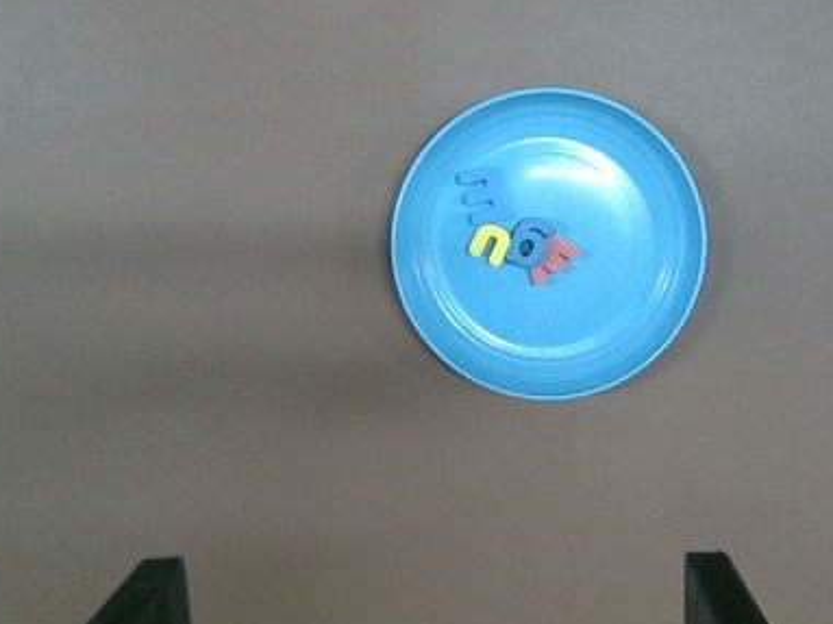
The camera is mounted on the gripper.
**is the sky blue plate thinner than 15in across**
yes

